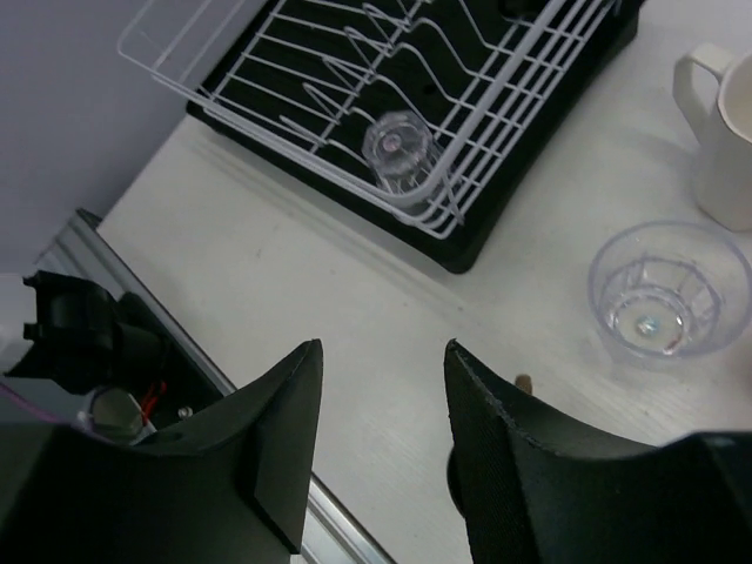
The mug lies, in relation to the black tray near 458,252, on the right side of it in the image.
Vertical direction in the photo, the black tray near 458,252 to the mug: up.
